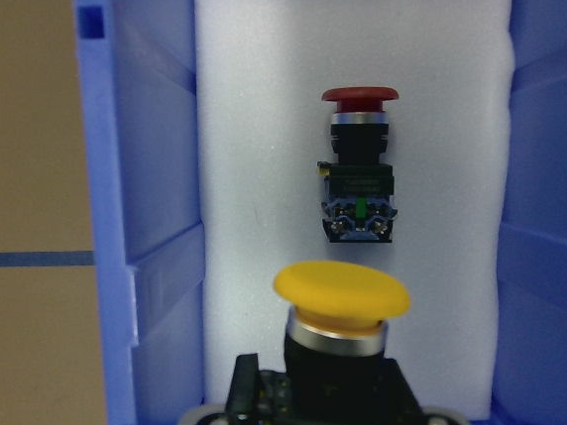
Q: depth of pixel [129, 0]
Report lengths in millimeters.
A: 165
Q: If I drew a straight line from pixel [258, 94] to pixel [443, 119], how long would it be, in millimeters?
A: 104
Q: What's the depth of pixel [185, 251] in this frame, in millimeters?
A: 228
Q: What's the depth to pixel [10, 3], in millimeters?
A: 282
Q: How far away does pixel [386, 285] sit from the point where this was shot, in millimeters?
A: 139
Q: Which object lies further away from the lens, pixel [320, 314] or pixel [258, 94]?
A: pixel [258, 94]
